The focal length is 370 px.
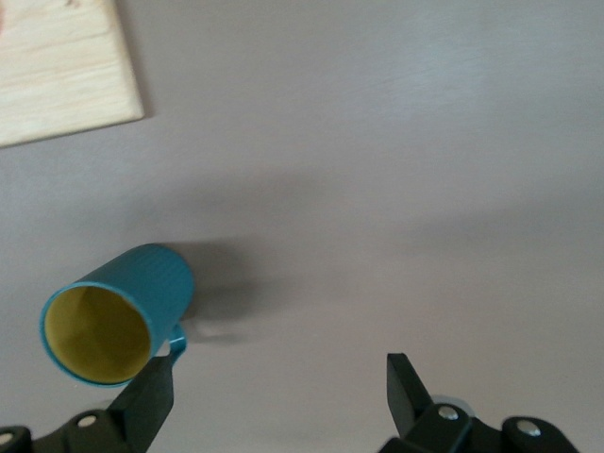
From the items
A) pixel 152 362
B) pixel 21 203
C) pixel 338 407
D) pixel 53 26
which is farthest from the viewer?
pixel 338 407

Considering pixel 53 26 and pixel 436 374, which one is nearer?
pixel 53 26

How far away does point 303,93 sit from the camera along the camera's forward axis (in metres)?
0.291

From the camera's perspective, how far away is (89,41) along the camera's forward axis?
275 millimetres

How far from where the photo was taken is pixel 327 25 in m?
0.277

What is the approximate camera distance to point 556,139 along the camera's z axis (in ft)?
0.961

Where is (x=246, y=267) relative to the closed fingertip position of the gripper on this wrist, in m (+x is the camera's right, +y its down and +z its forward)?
(-0.041, -0.024, 0.166)

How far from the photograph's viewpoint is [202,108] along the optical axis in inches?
11.64

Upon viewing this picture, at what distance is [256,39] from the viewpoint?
281mm

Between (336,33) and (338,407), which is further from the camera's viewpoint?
(338,407)

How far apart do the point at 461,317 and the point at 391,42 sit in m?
0.245

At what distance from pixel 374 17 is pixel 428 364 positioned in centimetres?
30.7

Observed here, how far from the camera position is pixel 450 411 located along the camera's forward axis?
0.337ft

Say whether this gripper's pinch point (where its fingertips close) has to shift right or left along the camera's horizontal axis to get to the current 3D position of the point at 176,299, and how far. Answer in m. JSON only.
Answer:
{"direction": "left", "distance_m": 0.091}

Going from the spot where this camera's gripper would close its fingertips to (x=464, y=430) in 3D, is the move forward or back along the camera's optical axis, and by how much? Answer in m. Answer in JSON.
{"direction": "back", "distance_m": 0.068}

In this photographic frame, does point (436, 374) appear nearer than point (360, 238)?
No

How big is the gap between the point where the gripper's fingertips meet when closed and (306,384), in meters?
0.217

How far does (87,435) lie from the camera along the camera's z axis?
0.097 metres

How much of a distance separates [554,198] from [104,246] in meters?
0.395

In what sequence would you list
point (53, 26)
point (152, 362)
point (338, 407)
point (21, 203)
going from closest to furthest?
point (152, 362) → point (53, 26) → point (21, 203) → point (338, 407)

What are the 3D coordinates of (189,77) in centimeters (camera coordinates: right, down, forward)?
(-9.2, -12.0, 29.0)

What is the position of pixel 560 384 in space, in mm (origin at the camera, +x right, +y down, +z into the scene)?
(247, 151, 350)

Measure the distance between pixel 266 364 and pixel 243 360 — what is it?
0.077 ft

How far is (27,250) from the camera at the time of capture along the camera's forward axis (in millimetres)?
330

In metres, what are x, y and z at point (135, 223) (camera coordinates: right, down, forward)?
(-0.150, -0.004, 0.322)

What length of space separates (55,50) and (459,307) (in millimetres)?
395

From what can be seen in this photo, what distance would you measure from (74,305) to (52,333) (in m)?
0.025
